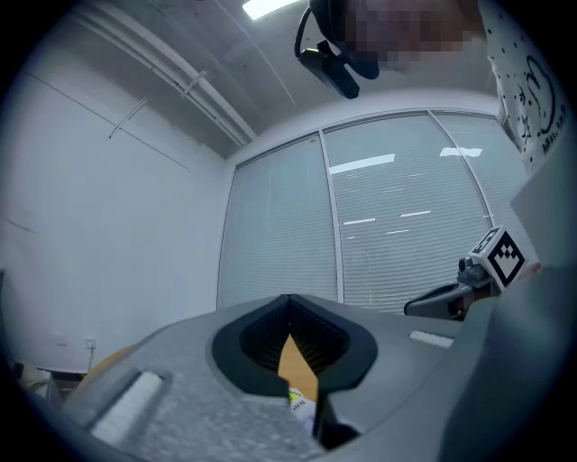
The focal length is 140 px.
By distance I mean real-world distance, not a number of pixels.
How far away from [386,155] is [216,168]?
197.4 centimetres

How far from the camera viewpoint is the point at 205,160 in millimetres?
1542

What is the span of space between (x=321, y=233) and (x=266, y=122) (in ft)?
6.365

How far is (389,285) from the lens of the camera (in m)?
0.611

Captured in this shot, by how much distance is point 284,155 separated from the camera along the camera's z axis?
132.1 cm

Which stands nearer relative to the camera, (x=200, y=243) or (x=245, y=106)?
(x=200, y=243)

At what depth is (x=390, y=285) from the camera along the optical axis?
23.85 inches

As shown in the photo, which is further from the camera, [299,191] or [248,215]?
[248,215]

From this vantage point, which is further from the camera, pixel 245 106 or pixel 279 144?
pixel 245 106

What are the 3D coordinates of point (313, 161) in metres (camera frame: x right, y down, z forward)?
(0.224, -0.610, 1.123)

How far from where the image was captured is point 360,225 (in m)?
0.786

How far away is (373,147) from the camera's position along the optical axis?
0.881 m

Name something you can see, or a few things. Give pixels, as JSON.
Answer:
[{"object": "book", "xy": [302, 403]}]

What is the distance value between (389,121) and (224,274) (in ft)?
6.916

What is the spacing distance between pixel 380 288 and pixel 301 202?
2.571ft

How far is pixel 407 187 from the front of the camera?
0.698 m

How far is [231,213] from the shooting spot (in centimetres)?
141.5

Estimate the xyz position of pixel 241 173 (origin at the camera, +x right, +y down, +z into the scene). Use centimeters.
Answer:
(-58.5, -70.2, 158.2)
